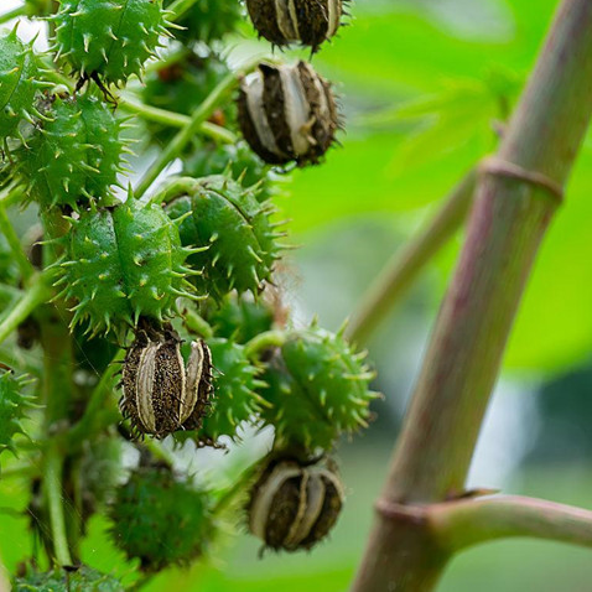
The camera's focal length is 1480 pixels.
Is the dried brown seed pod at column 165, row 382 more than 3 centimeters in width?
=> no
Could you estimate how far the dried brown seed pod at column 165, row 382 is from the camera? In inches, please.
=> 8.5
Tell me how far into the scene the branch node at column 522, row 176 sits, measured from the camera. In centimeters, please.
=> 27.6
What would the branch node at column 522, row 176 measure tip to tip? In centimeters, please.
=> 1.6
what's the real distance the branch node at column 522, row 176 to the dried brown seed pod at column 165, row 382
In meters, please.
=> 0.097
